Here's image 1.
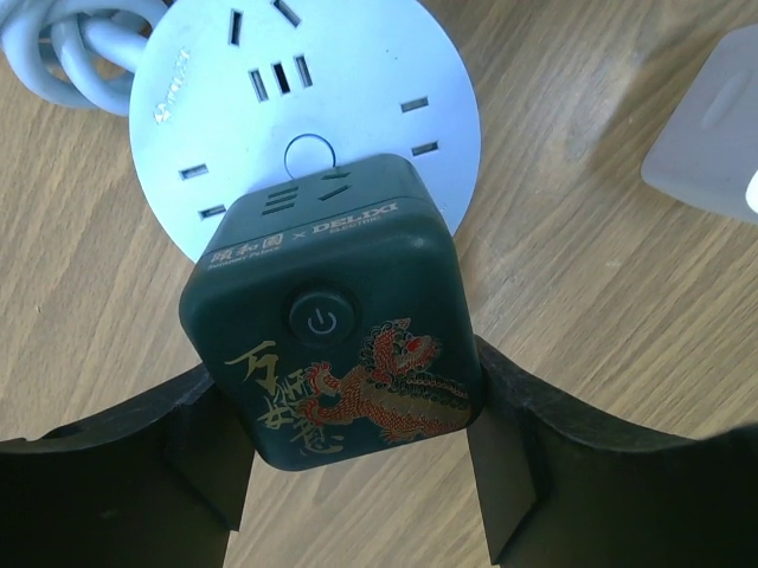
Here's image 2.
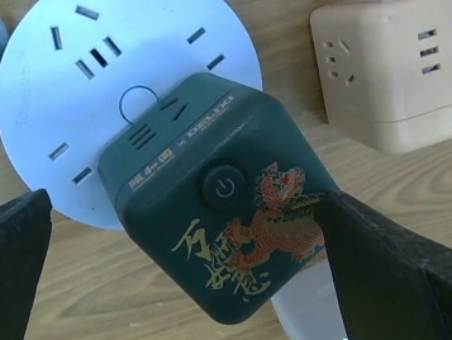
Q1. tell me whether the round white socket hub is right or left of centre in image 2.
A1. left

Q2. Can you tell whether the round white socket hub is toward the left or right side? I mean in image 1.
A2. left

